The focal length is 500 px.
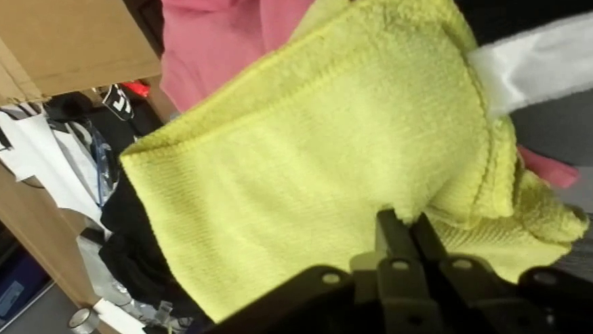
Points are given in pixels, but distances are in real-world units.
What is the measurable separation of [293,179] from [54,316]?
6.356ft

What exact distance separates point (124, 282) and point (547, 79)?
97.8 centimetres

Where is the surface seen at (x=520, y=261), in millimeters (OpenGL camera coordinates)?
(81, -34, -176)

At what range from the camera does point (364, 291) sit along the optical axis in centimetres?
12.2

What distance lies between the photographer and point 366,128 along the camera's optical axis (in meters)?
0.153

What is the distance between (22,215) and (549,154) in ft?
5.020

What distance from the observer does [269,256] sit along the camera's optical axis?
0.189 meters

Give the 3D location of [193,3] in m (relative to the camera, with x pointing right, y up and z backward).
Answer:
(-0.055, 0.087, -0.270)

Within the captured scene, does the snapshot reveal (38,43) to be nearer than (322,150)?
No

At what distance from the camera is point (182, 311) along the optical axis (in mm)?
906

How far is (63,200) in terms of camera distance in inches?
46.40

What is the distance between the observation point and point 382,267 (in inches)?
4.93

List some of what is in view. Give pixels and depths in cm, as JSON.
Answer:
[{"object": "pink shirt", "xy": [223, 17], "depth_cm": 24.3}, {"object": "yellow shirt", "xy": [297, 174], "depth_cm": 17.1}]

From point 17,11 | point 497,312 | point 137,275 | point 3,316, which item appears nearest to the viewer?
point 497,312

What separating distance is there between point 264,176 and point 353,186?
0.110 ft

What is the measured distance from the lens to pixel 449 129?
0.486ft

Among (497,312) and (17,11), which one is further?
(17,11)

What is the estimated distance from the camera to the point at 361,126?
15.4 cm
